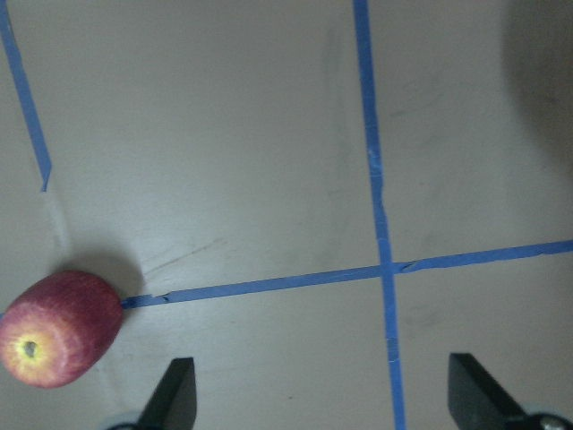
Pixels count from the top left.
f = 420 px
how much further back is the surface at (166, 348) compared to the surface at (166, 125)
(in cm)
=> 5.0 cm
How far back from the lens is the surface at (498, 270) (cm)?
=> 32.8 cm
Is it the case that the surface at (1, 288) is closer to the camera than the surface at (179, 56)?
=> no
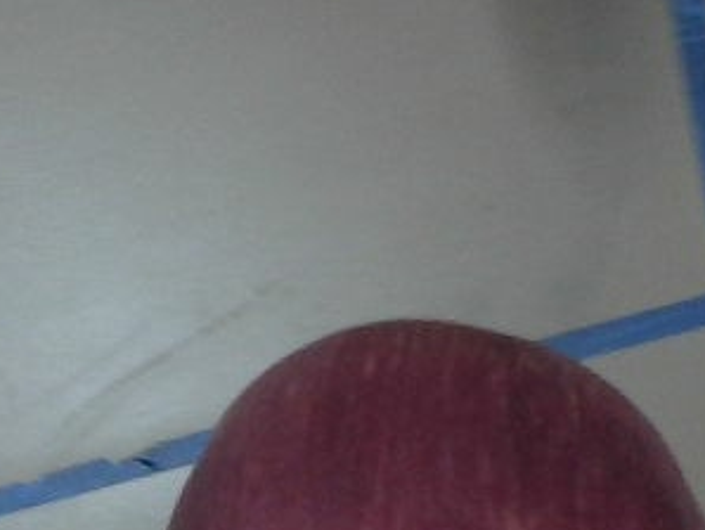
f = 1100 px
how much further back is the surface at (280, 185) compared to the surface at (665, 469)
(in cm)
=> 15.7 cm
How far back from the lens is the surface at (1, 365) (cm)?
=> 31.7 cm
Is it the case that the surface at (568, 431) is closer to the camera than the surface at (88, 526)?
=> yes
